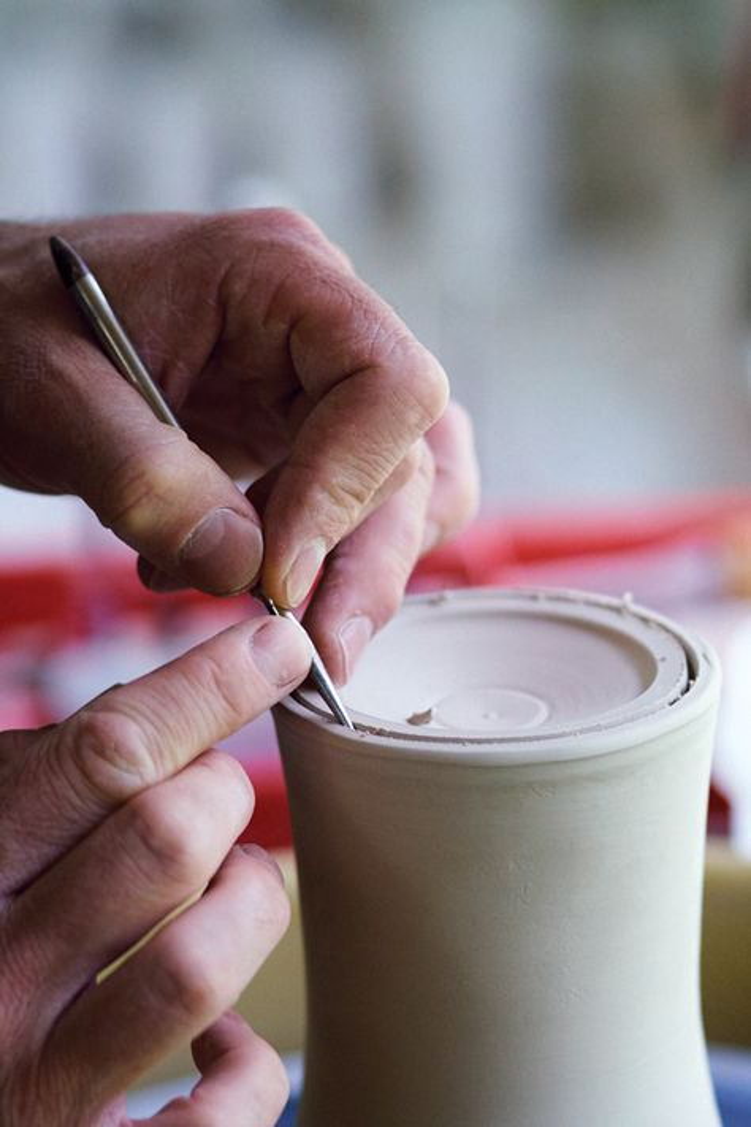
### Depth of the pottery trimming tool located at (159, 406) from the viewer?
420 mm

